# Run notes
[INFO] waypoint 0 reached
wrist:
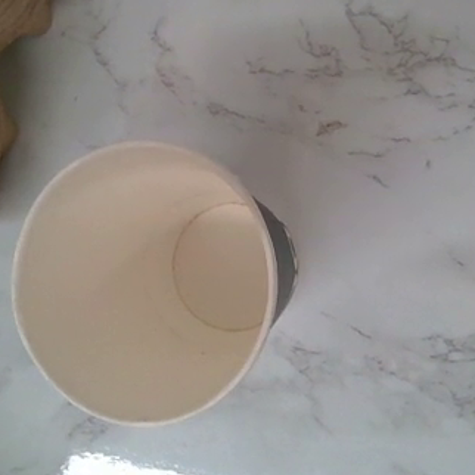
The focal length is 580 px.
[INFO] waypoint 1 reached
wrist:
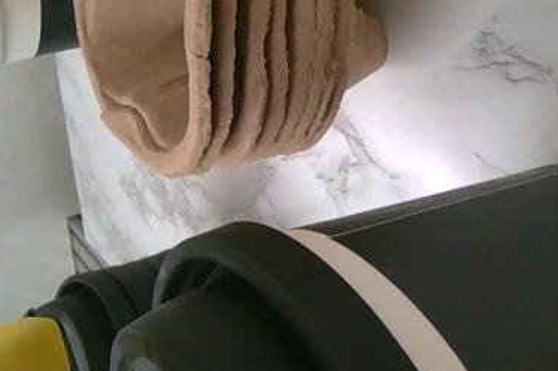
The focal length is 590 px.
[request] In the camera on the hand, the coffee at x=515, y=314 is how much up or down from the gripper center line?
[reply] up by 0.7 cm
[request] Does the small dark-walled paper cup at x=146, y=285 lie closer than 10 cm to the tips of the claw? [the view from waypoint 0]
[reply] no
